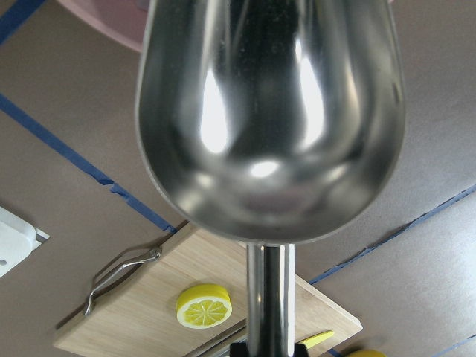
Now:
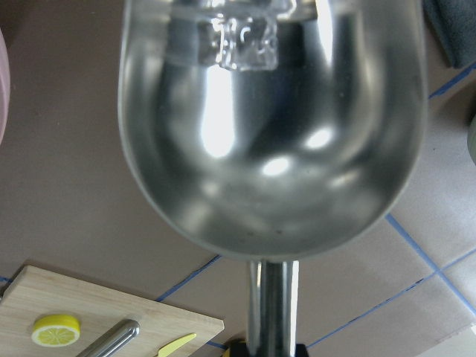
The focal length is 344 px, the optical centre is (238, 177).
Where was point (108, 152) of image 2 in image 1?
hidden
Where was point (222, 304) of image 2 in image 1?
[368, 298]
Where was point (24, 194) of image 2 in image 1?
hidden
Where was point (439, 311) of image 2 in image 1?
out of view
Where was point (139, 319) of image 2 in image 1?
hidden
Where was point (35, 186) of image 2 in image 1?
hidden
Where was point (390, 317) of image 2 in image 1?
out of view
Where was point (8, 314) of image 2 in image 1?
[159, 277]
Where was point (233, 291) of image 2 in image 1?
[387, 281]
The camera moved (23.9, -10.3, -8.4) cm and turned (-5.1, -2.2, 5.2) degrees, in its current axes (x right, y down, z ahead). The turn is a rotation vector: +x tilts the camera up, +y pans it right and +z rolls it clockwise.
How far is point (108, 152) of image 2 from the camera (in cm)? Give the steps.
Same point in image 1: hidden, so can't triangulate
Depth ~ 34.4 cm
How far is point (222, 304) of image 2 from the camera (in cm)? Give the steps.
Same point in image 1: (368, 298)
Lens distortion: small
Corrected for the turn = (368, 298) rotated by (5.1, 2.2, -5.2) degrees = (389, 254)
Parallax in x = 389 - 222 = 167 px
Pixels from centre = 389 - 238 = 151 px
Depth = (focal length * move right - pixels from centre * move ahead) / parallax = (344 * 23.9 - 151 * (-8.4)) / 167 = (8221.6 - (-1268.4)) / 167 = 9490 / 167 = 56.8 cm
